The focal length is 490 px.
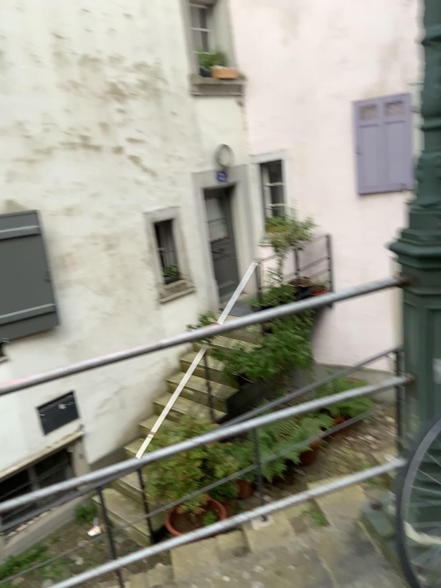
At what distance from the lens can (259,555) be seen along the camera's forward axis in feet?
5.69

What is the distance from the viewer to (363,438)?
4.06m

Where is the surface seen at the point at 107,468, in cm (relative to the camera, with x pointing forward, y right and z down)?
(144, -33, 52)

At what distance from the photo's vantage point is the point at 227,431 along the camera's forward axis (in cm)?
159

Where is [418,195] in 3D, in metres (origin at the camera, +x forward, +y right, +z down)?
(1.34, 0.54, -0.27)

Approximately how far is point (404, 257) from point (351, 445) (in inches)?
117

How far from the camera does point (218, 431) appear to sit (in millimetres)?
1626

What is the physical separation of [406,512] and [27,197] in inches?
175

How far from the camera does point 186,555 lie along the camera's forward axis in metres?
3.35

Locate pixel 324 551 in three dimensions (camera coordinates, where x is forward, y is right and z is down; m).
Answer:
(1.69, 0.36, 0.90)

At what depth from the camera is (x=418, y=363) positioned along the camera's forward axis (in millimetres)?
1446

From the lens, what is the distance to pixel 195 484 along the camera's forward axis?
13.8ft

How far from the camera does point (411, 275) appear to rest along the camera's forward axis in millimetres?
1361

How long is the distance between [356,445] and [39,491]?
3.13 metres

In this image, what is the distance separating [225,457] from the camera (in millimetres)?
4496
